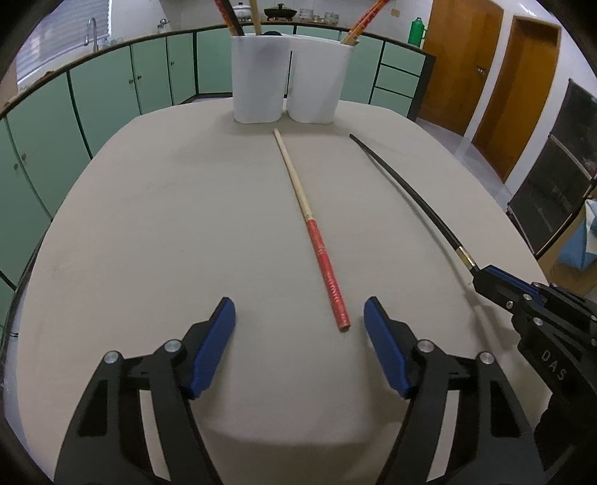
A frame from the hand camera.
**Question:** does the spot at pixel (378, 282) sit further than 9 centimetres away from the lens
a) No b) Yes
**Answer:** b)

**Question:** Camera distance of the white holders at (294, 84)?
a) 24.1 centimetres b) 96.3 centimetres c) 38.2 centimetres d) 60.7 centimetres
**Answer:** a)

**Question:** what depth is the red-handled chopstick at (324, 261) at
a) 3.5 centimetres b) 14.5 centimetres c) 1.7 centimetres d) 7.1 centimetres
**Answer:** b)

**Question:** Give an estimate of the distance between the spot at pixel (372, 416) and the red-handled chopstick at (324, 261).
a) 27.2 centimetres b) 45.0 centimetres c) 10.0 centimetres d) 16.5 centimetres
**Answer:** c)

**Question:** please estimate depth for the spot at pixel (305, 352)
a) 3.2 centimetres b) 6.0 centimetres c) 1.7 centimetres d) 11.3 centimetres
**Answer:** d)

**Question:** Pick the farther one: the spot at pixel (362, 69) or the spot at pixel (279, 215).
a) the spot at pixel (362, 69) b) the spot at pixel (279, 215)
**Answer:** a)

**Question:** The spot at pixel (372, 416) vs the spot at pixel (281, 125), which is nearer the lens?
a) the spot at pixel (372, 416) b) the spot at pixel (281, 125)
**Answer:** a)

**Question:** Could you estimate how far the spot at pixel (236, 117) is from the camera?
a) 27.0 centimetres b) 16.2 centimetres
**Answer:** a)

